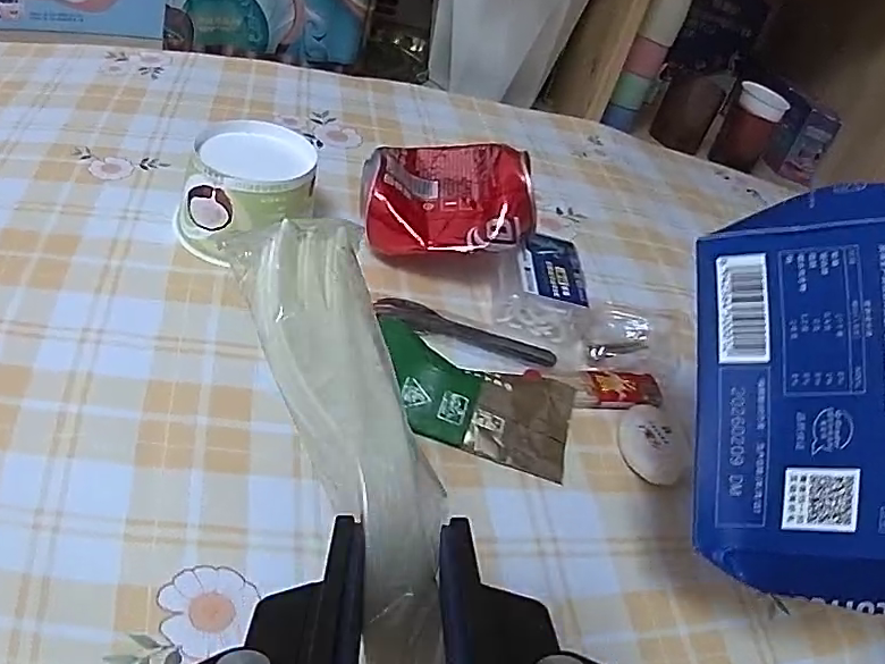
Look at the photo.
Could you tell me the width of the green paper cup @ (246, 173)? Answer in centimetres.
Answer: 7.2 cm
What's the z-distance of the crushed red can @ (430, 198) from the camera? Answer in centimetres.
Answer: 40.9 cm
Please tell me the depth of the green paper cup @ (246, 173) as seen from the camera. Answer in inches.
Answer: 14.1 in
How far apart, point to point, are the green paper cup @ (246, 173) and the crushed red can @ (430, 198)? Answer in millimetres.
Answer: 112 mm
